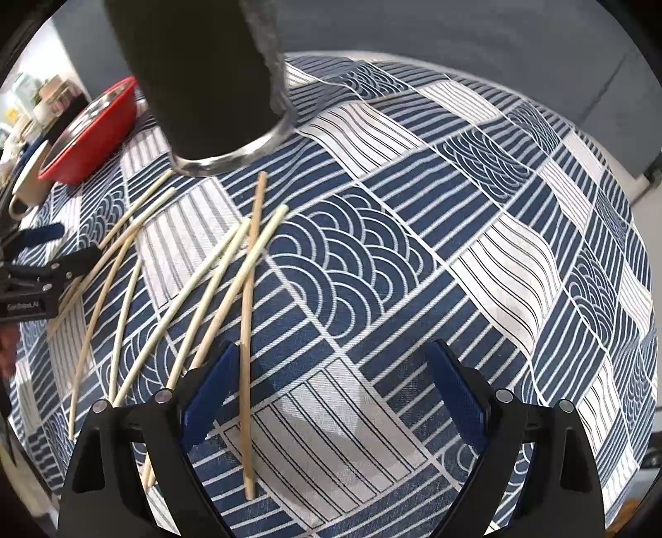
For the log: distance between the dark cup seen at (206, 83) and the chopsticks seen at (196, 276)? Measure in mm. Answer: 115
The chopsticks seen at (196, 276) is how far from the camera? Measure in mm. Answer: 132
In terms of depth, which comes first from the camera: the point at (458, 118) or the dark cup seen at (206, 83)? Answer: dark cup seen at (206, 83)
